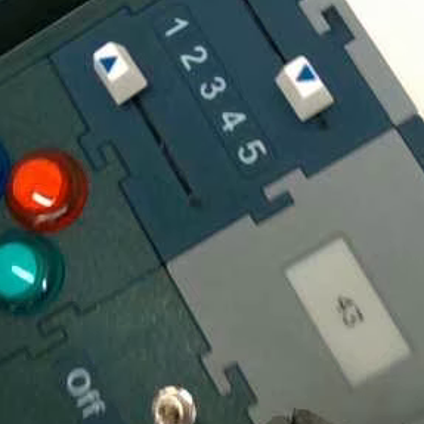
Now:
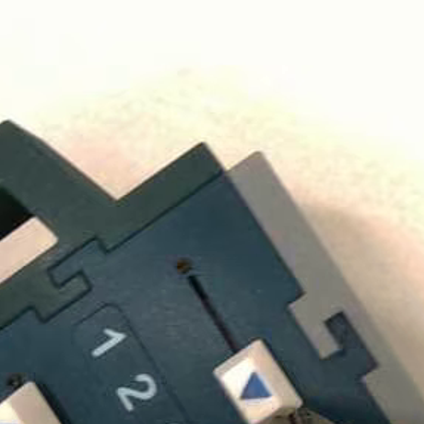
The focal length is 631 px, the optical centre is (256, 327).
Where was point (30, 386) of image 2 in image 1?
[120, 52]
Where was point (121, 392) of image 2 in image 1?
[183, 57]
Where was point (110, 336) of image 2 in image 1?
[178, 22]
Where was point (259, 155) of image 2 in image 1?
out of view
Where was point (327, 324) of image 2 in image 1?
[323, 14]
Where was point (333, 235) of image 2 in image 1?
hidden
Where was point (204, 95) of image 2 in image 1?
out of view
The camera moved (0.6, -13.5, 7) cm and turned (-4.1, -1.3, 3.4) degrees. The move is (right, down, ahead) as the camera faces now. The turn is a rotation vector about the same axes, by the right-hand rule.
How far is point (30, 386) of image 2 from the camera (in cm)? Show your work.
Same point in image 1: (120, 52)
Lens distortion: small
Corrected for the turn = (120, 52) rotated by (4.1, 1.3, -3.4) degrees = (113, 7)
Disparity in y = 7 - 386 = -379 px
Pixels from centre = 7 - 327 = -320 px
Depth = (focal length * move down - pixels from centre * move ahead) / disparity = (631 * (-13.5) - (-320) * 7) / (-379) = (-8518.5 - (-2240)) / (-379) = -6278.5 / (-379) = 16.6 cm
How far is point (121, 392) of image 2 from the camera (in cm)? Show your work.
Same point in image 1: (183, 57)
Lens distortion: small
Corrected for the turn = (183, 57) rotated by (4.1, 1.3, -3.4) degrees = (178, 7)
Disparity in y = 7 - 392 = -385 px
Pixels from centre = 7 - 327 = -320 px
Depth = (focal length * move down - pixels from centre * move ahead) / disparity = (631 * (-13.5) - (-320) * 7) / (-385) = (-8518.5 - (-2240)) / (-385) = -6278.5 / (-385) = 16.3 cm
